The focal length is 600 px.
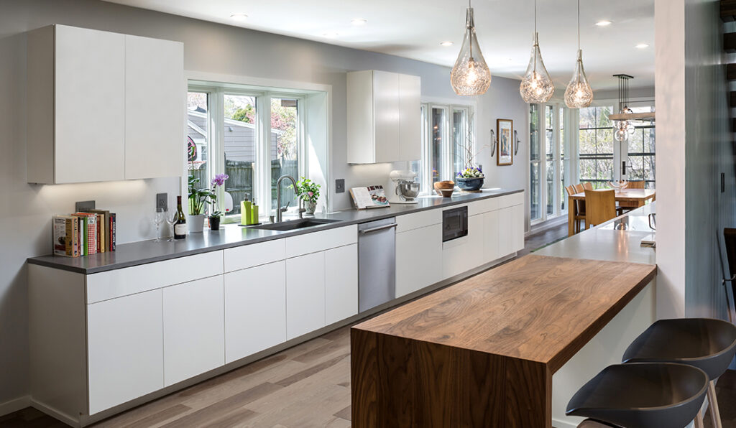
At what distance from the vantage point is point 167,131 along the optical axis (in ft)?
12.4

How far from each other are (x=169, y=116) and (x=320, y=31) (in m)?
1.66

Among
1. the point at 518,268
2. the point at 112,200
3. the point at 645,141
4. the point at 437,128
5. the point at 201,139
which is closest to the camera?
the point at 518,268

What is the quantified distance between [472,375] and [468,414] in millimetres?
115

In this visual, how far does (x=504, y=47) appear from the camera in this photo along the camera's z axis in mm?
5988

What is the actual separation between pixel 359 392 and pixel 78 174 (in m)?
2.30

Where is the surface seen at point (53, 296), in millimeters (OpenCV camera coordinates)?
(-1691, 446, 3234)

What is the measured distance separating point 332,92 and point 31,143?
2.78 meters

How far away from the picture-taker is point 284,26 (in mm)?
4656

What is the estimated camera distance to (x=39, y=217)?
344 cm

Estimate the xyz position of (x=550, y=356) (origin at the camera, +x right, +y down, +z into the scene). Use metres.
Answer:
(0.47, 0.37, 1.54)

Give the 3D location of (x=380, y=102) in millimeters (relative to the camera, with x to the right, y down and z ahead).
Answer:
(119, -1057, 5688)

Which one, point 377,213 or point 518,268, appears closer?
point 518,268

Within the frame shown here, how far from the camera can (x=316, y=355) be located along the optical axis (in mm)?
4273

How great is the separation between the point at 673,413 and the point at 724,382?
269cm

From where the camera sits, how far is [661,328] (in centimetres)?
225

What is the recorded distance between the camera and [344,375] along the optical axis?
12.7ft

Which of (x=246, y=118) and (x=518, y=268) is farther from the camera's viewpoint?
(x=246, y=118)

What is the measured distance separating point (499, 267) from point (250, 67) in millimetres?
2862

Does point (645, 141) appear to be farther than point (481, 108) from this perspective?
Yes

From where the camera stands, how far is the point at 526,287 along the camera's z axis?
2.36 m

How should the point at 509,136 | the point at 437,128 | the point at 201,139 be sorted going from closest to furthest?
the point at 201,139 < the point at 437,128 < the point at 509,136

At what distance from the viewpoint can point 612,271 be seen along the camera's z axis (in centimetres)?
263
